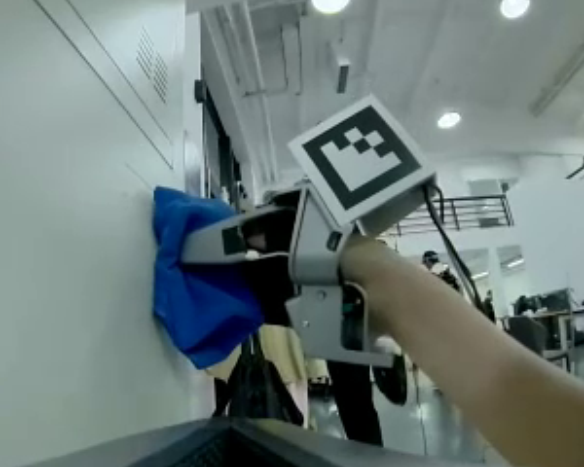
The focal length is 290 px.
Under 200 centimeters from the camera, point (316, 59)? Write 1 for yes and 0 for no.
0
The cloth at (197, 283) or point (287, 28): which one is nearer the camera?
The cloth at (197, 283)
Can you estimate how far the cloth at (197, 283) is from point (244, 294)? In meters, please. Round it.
~0.04 meters
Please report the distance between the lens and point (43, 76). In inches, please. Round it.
~4 inches
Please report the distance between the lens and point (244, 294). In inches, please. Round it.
~9 inches
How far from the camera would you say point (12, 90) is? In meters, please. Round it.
~0.09 meters
